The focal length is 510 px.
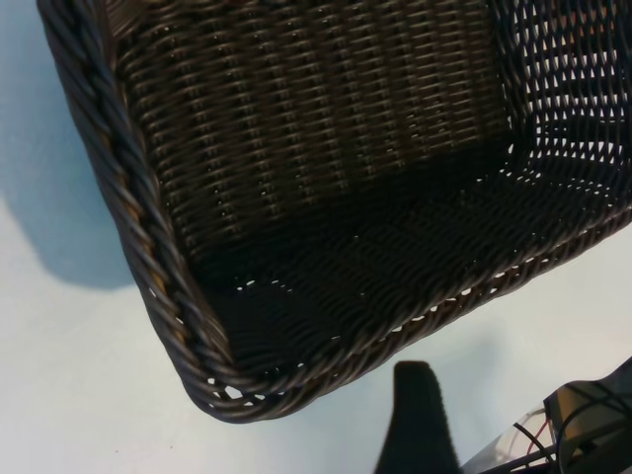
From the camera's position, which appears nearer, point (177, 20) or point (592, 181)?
point (177, 20)

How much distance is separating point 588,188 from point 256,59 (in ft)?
0.651

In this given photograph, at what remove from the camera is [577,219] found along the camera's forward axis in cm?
26.6

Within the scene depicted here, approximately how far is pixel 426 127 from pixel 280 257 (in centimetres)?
11.9

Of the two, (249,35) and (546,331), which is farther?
(546,331)

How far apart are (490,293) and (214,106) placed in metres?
0.155

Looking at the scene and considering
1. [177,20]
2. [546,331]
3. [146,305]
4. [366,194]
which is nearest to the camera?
[146,305]

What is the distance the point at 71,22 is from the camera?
0.511 ft

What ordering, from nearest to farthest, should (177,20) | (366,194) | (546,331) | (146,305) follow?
(146,305), (177,20), (366,194), (546,331)

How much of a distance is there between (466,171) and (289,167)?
122 millimetres

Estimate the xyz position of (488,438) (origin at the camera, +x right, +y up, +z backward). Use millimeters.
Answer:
(120, -155, -374)

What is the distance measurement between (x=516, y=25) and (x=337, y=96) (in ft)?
0.424

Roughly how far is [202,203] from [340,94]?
9.5 cm

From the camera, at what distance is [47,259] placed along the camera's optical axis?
8.98 inches

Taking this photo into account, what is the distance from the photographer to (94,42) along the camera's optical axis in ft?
0.515

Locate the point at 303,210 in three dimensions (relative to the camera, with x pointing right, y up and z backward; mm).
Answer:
(-10, 8, -278)

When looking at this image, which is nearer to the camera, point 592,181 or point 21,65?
point 21,65

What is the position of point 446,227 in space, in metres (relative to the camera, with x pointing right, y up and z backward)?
(0.068, -0.001, -0.281)

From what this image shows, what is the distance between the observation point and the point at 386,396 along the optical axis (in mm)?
339

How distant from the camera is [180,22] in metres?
0.232

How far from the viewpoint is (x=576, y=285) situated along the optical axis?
1.324ft

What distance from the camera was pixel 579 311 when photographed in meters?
0.409

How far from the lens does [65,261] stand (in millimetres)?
232
